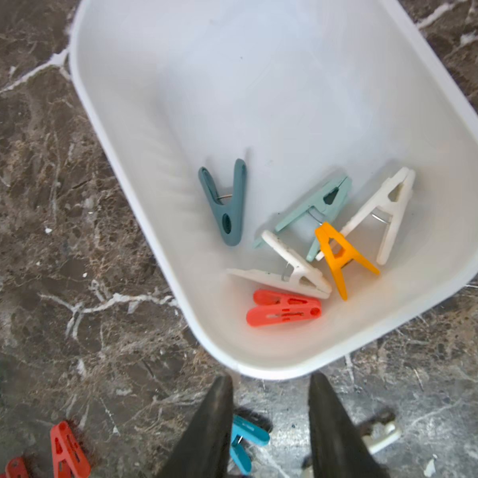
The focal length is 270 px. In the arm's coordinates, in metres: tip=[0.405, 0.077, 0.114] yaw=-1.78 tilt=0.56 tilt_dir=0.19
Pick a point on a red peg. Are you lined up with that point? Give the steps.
Red peg: pixel (70, 462)
Where the gripper would land: (292, 344)
Offset right in the picture ~ -0.198 m
Offset up in the picture ~ -0.122 m
Picture right, in the arm's axes = (cos(yaw), sin(yaw)) = (cos(-1.78), sin(-1.78)) = (-0.208, -0.978)
Picture up, in the arm's axes = (-sin(yaw), cos(yaw)) = (0.978, -0.208)
Move = offset right * picture right + offset up * picture up = -0.198 * (-0.208, -0.978) + (-0.122) * (0.978, -0.208) = (-0.078, 0.219) m
New position = tip + move = (0.405, 0.077) + (-0.078, 0.219) = (0.327, 0.296) m
Distance to move = sqrt((-0.078)**2 + 0.219**2) = 0.232 m
Lined up (within 0.02 m)? 0.232 >= 0.02, so no
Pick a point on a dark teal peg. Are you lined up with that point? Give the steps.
Dark teal peg: pixel (229, 213)
Where the gripper would land: (292, 344)
Offset right in the picture ~ -0.051 m
Offset up in the picture ~ 0.072 m
Picture right, in the arm's axes = (cos(yaw), sin(yaw)) = (cos(-1.78), sin(-1.78)) = (-0.208, -0.978)
Picture up, in the arm's axes = (-sin(yaw), cos(yaw)) = (0.978, -0.208)
Move = offset right * picture right + offset up * picture up = -0.051 * (-0.208, -0.978) + 0.072 * (0.978, -0.208) = (0.081, 0.035) m
New position = tip + move = (0.405, 0.077) + (0.081, 0.035) = (0.486, 0.112) m
Distance to move = sqrt(0.081**2 + 0.035**2) = 0.088 m
Lined up (within 0.02 m)? 0.088 >= 0.02, so no
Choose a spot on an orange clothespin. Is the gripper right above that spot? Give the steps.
Orange clothespin: pixel (280, 307)
Where the gripper would land: (292, 344)
Offset right in the picture ~ -0.012 m
Offset up in the picture ~ 0.014 m
Picture right, in the arm's axes = (cos(yaw), sin(yaw)) = (cos(-1.78), sin(-1.78)) = (-0.208, -0.978)
Picture up, in the arm's axes = (-sin(yaw), cos(yaw)) = (0.978, -0.208)
Move = offset right * picture right + offset up * picture up = -0.012 * (-0.208, -0.978) + 0.014 * (0.978, -0.208) = (0.016, 0.009) m
New position = tip + move = (0.405, 0.077) + (0.016, 0.009) = (0.421, 0.086) m
Distance to move = sqrt(0.016**2 + 0.009**2) = 0.018 m
Lined up (within 0.02 m)? 0.018 < 0.02, so yes
